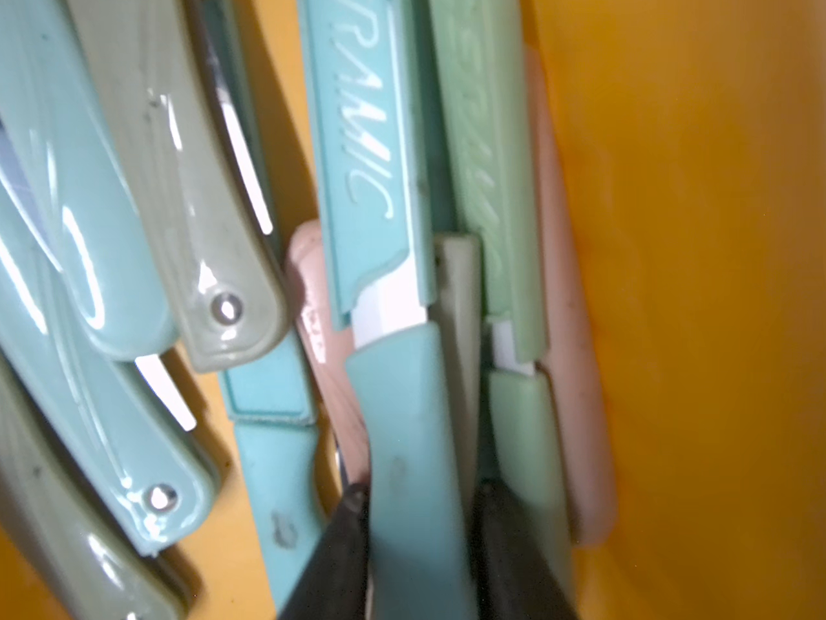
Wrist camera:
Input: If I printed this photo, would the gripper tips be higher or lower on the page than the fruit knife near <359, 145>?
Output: lower
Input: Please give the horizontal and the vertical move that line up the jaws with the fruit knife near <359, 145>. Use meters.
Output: 0.009 m to the left; 0.072 m up
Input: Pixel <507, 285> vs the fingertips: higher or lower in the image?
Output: higher
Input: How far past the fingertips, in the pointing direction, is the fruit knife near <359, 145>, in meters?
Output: 0.009 m
